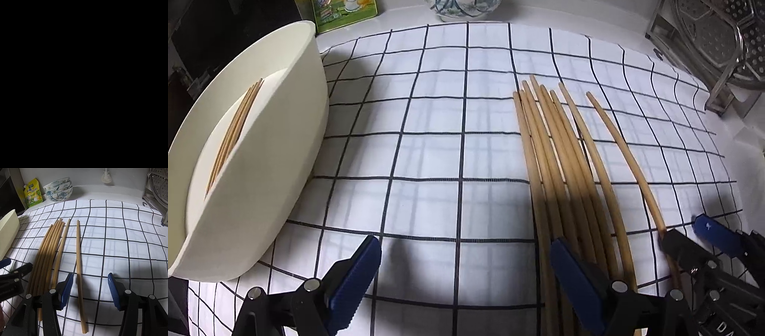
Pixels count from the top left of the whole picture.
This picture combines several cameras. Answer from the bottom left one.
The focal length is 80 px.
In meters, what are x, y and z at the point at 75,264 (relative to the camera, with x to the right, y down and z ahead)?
(-0.015, 0.022, 0.148)

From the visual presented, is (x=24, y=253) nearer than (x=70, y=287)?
No

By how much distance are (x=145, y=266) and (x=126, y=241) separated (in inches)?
2.55

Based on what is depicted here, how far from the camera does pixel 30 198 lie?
0.361 m

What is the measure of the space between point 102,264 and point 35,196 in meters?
0.523

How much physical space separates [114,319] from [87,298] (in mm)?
55

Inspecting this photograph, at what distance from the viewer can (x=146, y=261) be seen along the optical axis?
12.5 centimetres

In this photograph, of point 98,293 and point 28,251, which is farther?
point 28,251

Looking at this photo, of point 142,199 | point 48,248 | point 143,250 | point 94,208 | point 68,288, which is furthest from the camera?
point 142,199

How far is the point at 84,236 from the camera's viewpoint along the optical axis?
0.180 meters

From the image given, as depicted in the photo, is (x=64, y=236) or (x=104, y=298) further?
(x=64, y=236)

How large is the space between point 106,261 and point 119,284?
0.195ft

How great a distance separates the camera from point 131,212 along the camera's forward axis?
0.192 meters

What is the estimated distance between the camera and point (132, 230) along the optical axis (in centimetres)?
17.0

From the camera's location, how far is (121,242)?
0.157 metres

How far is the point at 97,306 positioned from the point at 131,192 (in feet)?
1.514

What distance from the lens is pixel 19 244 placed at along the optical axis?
0.697 ft

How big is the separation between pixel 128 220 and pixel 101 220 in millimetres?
75

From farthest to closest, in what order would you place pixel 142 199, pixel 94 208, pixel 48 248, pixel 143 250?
pixel 142 199 → pixel 94 208 → pixel 48 248 → pixel 143 250

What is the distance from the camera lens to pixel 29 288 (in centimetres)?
13.2

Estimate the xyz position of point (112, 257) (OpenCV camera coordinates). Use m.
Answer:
(0.051, 0.009, 0.144)

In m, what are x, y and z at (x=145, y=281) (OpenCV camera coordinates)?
(0.103, 0.049, 0.108)

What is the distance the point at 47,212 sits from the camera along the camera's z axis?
0.872 feet
